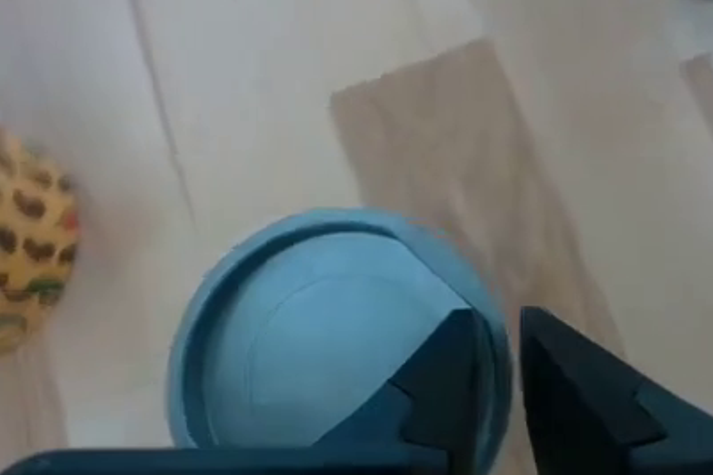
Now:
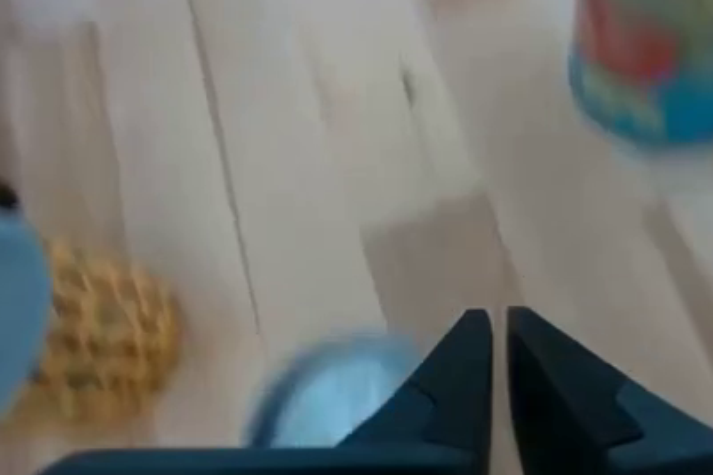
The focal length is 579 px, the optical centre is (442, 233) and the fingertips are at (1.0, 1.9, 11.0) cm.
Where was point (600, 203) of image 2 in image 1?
[632, 57]
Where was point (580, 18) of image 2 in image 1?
out of view
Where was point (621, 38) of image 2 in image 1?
out of view
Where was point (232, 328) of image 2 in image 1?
[152, 213]
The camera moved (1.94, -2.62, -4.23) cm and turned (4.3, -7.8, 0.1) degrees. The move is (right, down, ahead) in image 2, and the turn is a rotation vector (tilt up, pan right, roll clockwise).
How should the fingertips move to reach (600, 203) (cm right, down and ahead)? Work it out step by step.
In image 1: (632, 57)
Lens distortion: small
With the camera's turn undone = (632, 57) rotated by (-4.3, 7.8, -0.1) degrees = (719, 95)
Disparity in x = 719 - 600 = 119 px
Pixels from centre = 719 - 442 = 277 px
Depth = (focal length * move right - pixels from centre * move ahead) / disparity = (579 * 1.94 - 277 * (-4.23)) / 119 = (1123.26 - (-1171.71)) / 119 = 2294.97 / 119 = 19.3 cm
Right of the camera = (x - centre x) * depth / focal length = (600 - 442) * 19.3 / 579 = 5.3 cm
Down from the camera = (y - centre y) * depth / focal length = (203 - 233) * 19.3 / 579 = -1.0 cm
Offset = (right, down, depth) - fingertips = (5.3, -1.0, 19.3) - (1.0, 1.9, 11.0) = (4.3, -2.9, 8.3) cm
Between the fingers? no
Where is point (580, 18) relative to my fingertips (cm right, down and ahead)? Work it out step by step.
In image 1: out of view, so can't triangulate
Depth ≈ 17.0 cm
Right of the camera = (x - centre x) * depth / focal length = (580 - 442) * 17.0 / 579 = 4.1 cm
Down from the camera = (y - centre y) * depth / focal length = (18 - 233) * 17.0 / 579 = -6.3 cm
Offset = (right, down, depth) - fingertips = (4.1, -6.3, 17.0) - (1.0, 1.9, 11.0) = (3.1, -8.2, 6.0) cm
Between the fingers? no
